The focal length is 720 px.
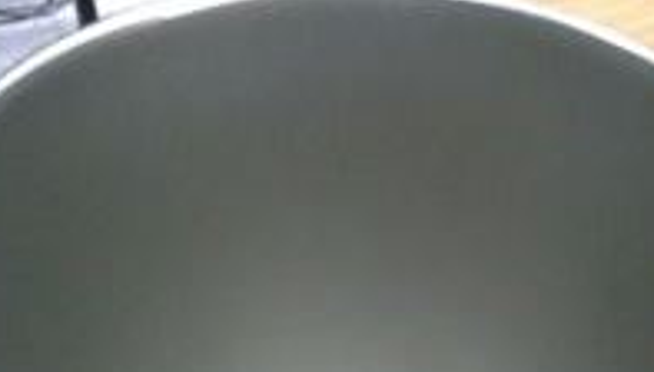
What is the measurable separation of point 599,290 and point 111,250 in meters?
0.059

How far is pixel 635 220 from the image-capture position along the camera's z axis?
8.2 centimetres

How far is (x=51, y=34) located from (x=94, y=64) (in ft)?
5.674

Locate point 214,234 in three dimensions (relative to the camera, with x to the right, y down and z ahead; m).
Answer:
(-0.015, 0.007, 0.096)

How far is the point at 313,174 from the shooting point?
0.327ft

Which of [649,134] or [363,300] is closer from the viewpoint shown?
[649,134]

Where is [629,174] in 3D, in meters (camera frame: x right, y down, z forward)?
(0.035, -0.001, 0.082)

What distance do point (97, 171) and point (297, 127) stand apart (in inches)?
1.14

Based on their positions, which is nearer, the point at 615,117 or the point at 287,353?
the point at 615,117

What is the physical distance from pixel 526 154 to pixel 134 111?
49mm

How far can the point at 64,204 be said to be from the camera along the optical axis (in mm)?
79

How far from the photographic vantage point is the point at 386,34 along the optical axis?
9.1 centimetres

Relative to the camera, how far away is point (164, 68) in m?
0.085

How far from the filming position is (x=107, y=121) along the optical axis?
0.268 ft

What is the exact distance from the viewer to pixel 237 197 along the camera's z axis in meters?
0.096

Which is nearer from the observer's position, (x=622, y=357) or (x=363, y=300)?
(x=622, y=357)

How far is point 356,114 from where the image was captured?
0.329ft
